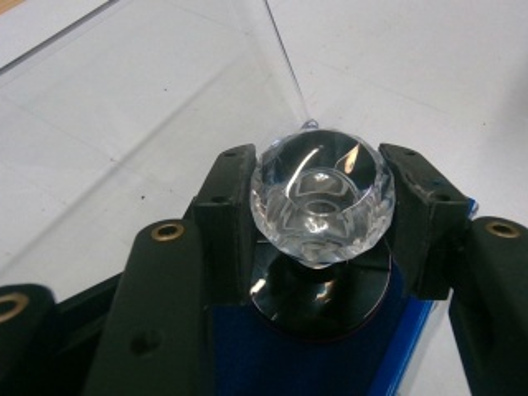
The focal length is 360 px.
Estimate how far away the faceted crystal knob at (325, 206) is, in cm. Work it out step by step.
Physical size ~ 3.1 cm
Endpoints: (302, 132), (342, 259)
Apparent size = sqrt((342 - 302)**2 + (259 - 132)**2) = 133 px
Depth = focal length * physical size / apparent size = 360 * 3.1 / 133 = 8.4 cm
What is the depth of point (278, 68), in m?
0.218
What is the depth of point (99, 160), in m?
0.180
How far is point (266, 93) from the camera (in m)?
0.206
